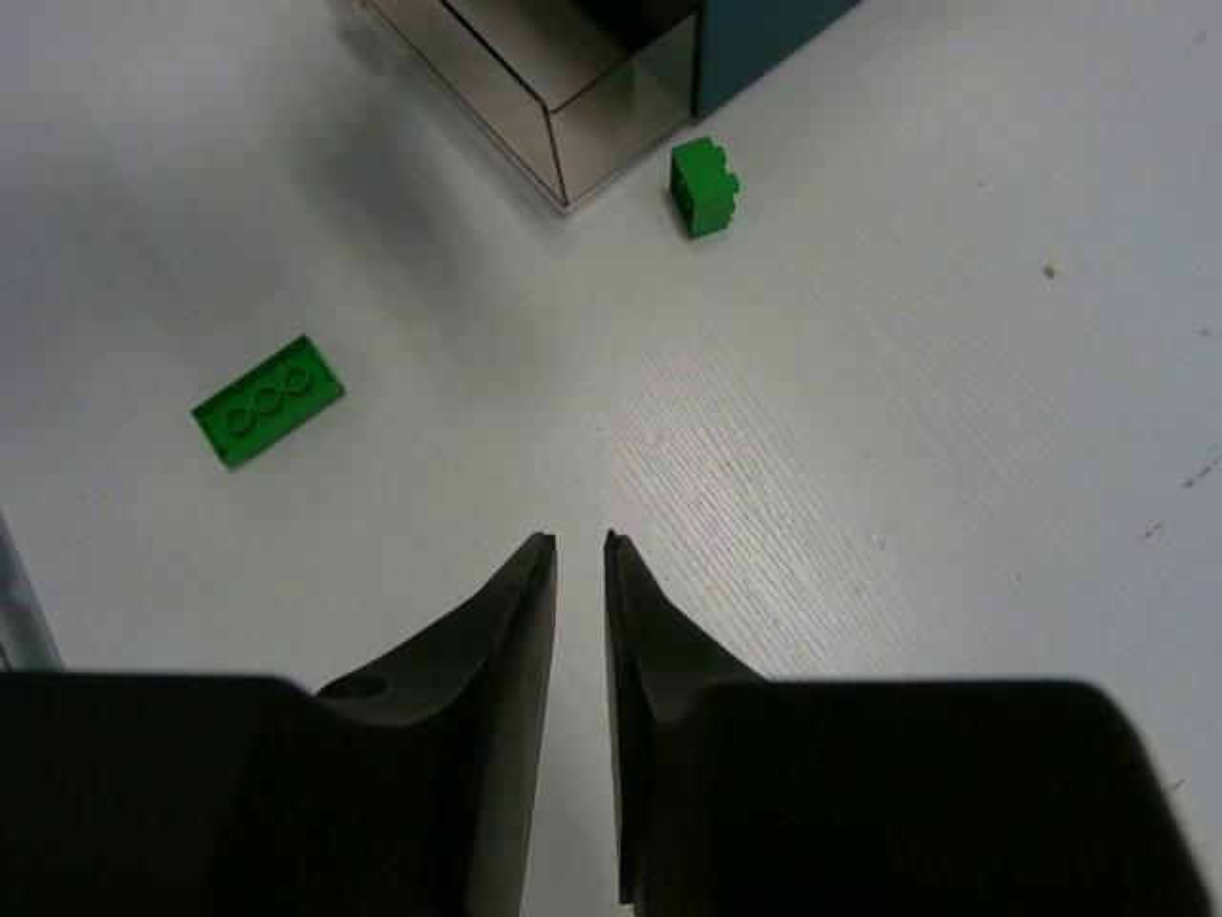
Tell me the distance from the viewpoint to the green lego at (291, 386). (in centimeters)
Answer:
35.2 cm
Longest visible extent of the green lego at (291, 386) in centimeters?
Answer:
6.4 cm
